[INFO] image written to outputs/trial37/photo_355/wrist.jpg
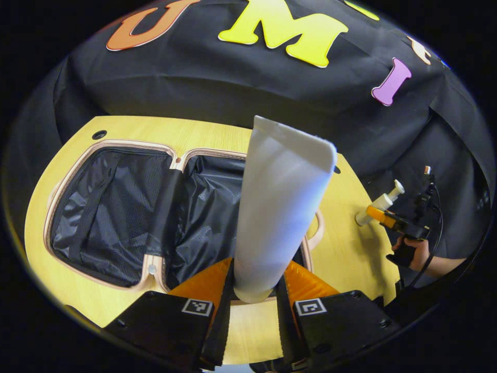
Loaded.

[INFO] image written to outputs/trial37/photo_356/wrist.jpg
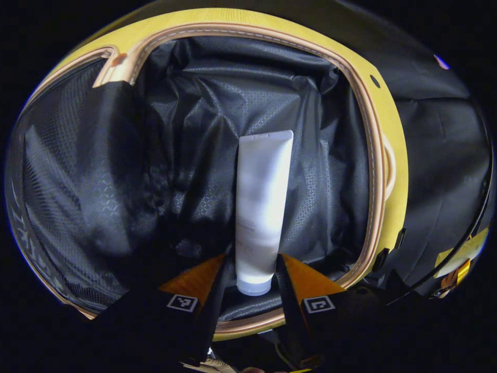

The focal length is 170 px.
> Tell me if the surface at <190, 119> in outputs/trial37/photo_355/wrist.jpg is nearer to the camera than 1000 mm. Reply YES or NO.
YES
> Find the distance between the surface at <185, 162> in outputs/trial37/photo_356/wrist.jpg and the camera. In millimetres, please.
132 mm
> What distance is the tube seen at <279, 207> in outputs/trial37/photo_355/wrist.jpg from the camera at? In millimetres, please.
65 mm
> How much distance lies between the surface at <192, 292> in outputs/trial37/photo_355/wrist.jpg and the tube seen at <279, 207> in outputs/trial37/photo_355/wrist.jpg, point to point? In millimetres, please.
82 mm
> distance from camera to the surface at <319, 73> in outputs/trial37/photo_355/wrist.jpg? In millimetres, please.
353 mm
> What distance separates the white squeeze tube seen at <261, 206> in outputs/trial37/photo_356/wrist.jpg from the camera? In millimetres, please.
118 mm
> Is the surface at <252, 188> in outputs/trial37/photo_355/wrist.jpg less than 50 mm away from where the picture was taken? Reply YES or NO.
NO
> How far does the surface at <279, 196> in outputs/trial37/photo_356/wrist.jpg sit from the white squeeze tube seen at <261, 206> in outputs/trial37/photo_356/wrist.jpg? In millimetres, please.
16 mm
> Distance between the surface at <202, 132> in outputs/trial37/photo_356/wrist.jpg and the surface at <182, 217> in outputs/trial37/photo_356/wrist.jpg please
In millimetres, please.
87 mm
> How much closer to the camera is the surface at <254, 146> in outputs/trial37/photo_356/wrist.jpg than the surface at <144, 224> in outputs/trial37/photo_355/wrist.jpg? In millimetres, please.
116 mm
